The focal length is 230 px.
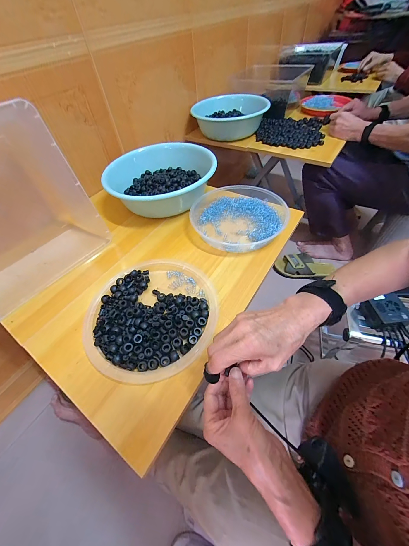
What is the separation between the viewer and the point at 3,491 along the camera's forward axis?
67.6 centimetres

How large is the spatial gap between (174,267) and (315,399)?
1.136 ft

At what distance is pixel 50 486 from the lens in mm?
694

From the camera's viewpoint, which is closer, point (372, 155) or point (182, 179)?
point (182, 179)

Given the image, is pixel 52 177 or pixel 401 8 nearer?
pixel 52 177

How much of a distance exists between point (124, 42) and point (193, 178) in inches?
16.34

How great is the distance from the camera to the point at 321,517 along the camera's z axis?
22.5 cm

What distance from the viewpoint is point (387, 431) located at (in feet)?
0.840

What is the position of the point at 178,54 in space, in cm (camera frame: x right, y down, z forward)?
(-9.1, -74.7, 73.6)

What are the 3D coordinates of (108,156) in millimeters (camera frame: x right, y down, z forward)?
(-300, -365, 679)

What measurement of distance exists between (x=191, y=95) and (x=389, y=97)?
117.8 cm

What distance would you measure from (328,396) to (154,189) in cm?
58.9

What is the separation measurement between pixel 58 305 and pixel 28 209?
0.272 meters

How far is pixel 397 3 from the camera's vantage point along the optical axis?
1297 mm

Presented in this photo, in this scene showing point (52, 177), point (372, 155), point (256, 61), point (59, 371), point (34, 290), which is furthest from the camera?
point (256, 61)

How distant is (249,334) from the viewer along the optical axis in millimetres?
257

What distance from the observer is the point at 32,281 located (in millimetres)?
499

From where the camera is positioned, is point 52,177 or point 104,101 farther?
point 104,101

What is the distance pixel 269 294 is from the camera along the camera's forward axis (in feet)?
3.481

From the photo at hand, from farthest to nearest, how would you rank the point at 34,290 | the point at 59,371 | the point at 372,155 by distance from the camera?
1. the point at 372,155
2. the point at 34,290
3. the point at 59,371

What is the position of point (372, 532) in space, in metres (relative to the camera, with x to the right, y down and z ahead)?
(0.175, 0.271, 0.254)

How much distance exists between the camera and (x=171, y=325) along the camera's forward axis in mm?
390

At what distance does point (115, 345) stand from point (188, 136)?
899 millimetres
